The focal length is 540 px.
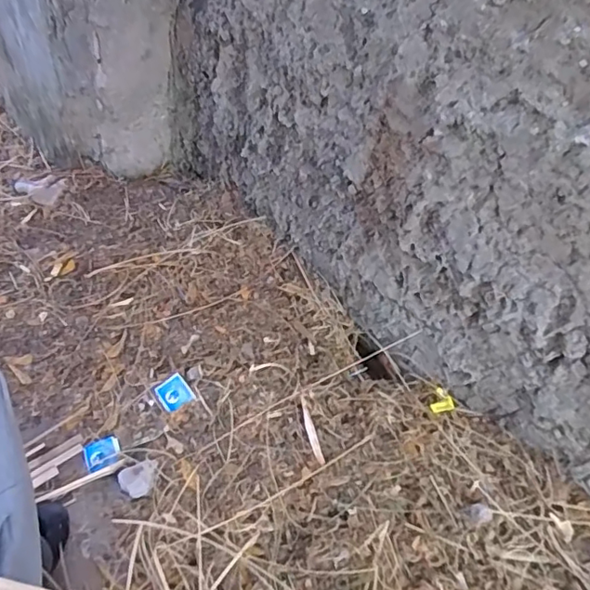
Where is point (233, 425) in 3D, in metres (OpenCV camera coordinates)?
(-0.113, 0.232, 0.986)

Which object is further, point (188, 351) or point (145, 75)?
point (145, 75)

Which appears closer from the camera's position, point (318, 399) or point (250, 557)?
point (250, 557)

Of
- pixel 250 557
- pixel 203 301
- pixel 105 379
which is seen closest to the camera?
pixel 250 557

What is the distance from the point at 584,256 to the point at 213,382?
0.657m

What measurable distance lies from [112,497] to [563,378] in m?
0.749

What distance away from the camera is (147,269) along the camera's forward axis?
119.0 cm

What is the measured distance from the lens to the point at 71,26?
1.156m

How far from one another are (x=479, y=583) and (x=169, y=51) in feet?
4.031

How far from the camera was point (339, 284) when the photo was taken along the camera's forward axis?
3.947ft

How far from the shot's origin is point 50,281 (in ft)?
3.839

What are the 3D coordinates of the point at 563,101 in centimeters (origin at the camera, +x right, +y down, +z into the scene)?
(35.2, -25.6, 72.4)

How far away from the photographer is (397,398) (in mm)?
1073

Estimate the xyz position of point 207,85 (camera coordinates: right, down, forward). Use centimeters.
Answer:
(-21.1, -50.5, 125.2)

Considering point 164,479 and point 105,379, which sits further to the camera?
point 105,379

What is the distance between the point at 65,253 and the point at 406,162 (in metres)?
0.793

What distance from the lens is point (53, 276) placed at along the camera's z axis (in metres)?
1.176

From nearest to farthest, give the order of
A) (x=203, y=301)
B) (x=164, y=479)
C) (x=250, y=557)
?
(x=250, y=557) → (x=164, y=479) → (x=203, y=301)

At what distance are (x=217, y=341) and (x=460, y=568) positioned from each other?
0.563 m

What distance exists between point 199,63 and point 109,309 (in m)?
0.612

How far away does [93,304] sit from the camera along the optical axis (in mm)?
1136

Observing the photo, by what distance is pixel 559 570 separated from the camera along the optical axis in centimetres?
87.7

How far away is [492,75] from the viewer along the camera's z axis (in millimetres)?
773
